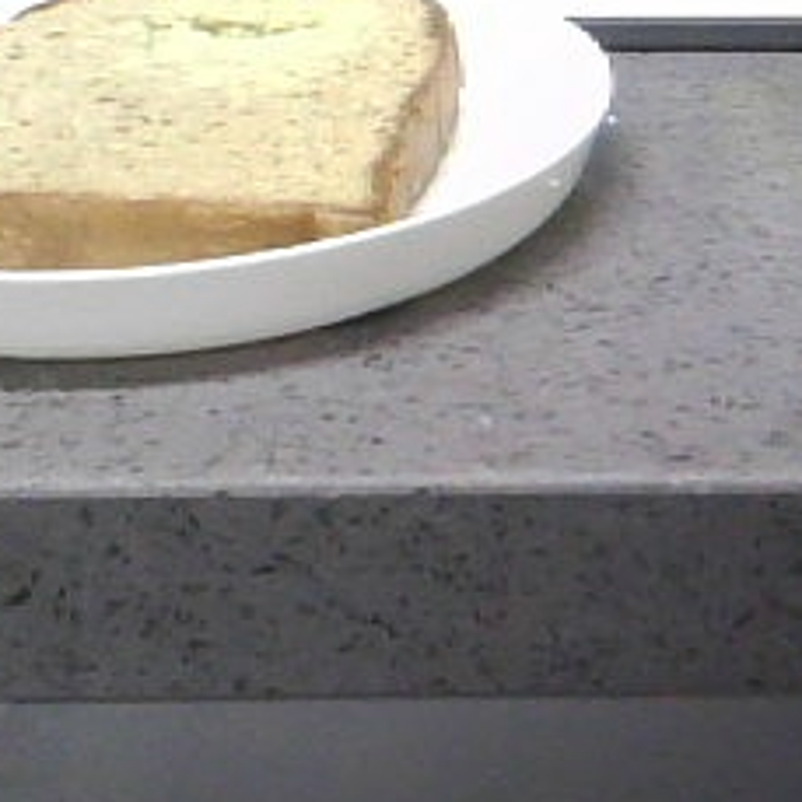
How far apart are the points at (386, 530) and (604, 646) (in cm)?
3.9
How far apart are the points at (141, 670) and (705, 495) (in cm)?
9.3
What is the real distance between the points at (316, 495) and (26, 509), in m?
0.044
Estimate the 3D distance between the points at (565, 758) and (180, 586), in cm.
7.9
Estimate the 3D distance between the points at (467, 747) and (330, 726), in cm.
2.4
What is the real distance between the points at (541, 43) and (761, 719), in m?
0.171
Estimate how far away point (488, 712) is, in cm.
29.8
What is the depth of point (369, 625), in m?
0.267
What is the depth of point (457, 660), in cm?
26.9
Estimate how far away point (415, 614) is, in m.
0.266
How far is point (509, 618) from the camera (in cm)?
26.7
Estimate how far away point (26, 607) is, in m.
0.265
